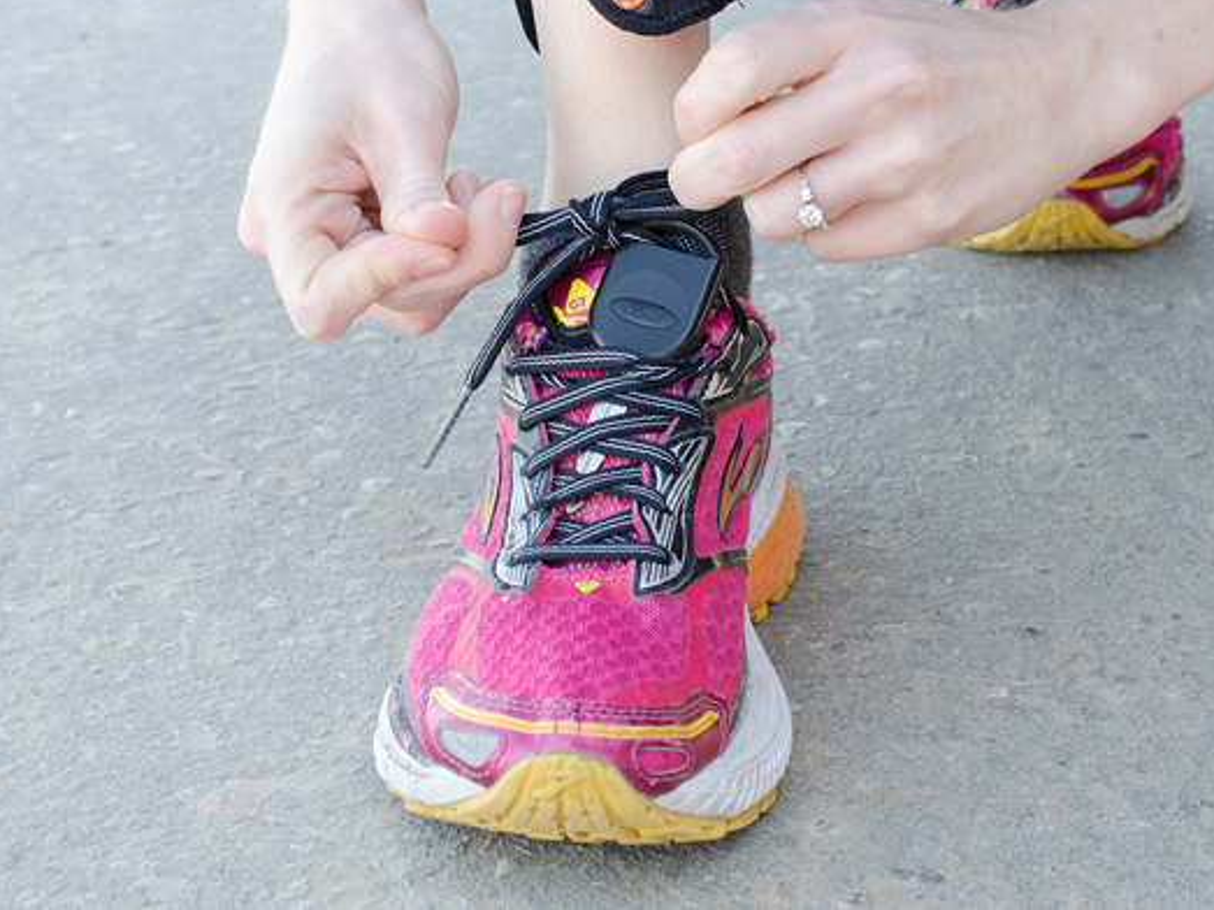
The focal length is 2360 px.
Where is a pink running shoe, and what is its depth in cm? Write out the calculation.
Position in the image: (609, 553)
Edges: (572, 836), (665, 177)
Span in the image = √((665 − 572)² + (836 − 177)²) = 666 px
Physical span ≈ 17.5 cm
Distance from the camera = focal length × physical span ÷ span in the image = 2360 × 17.5 ÷ 666 = 62.0 cm
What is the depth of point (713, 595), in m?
0.624
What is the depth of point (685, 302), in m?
0.626
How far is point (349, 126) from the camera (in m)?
0.600
